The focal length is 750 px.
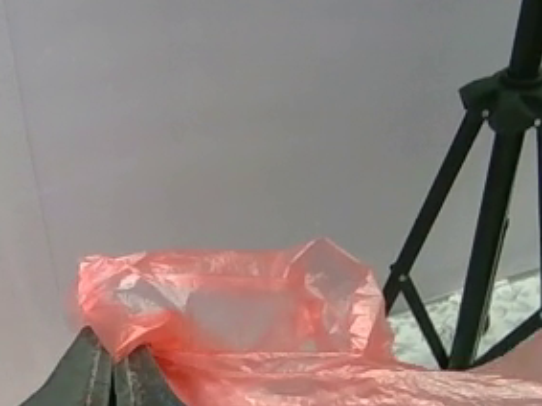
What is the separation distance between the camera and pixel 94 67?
0.559m

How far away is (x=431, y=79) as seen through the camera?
2.291ft

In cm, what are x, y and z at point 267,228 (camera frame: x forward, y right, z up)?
(70.5, -0.5, -2.4)

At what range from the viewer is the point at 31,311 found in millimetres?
639

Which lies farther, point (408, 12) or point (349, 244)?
point (349, 244)

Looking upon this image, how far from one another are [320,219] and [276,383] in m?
0.577

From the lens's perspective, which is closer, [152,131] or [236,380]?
[236,380]

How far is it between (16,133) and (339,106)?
0.276 m

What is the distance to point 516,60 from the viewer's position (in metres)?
0.526

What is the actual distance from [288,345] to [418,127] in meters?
0.587

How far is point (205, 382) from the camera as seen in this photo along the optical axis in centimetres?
14.2

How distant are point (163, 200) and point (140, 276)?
50.8 centimetres

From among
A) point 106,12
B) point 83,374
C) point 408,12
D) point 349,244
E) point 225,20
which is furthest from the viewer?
point 349,244

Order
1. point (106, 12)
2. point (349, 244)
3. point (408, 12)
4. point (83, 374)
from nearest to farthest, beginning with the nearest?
point (83, 374)
point (106, 12)
point (408, 12)
point (349, 244)

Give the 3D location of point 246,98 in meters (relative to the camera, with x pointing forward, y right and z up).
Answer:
(0.628, -0.022, 0.085)

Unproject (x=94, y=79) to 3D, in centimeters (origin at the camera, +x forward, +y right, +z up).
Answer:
(56.3, -13.3, 9.4)

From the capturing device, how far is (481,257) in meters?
0.618

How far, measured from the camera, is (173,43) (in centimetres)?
57.7

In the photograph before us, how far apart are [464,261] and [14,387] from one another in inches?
18.92

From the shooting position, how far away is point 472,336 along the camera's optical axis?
0.663 m

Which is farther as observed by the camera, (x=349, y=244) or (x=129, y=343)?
(x=349, y=244)

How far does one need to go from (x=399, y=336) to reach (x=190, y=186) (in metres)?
0.281

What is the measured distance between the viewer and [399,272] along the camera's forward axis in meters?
0.620
